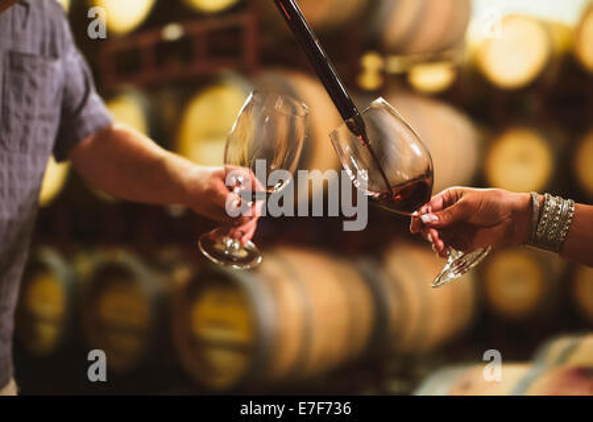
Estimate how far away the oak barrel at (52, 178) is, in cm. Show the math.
Edges: (57, 161), (43, 206)
Actual size ≈ 26.8 cm
Size in pixels = √((57 − 43)² + (206 − 161)²) = 47 px
Focal length ≈ 590 px
Depth = focal length × actual size / size in pixels = 590 × 26.8 / 47 = 336.4 cm
